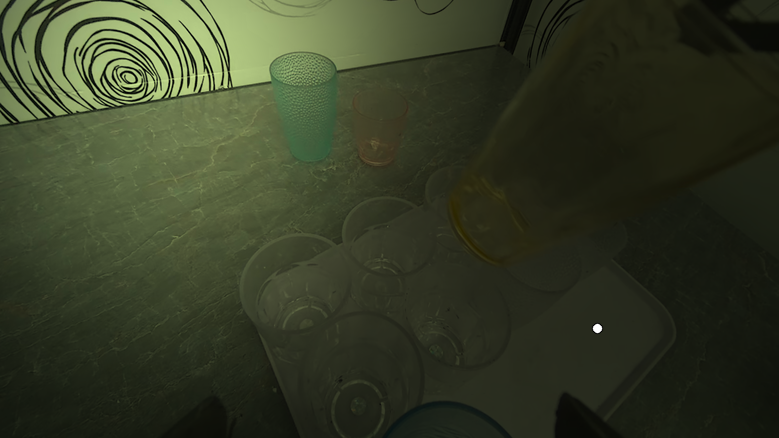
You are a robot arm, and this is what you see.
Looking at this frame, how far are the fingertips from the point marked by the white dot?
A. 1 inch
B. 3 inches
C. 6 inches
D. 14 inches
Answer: D
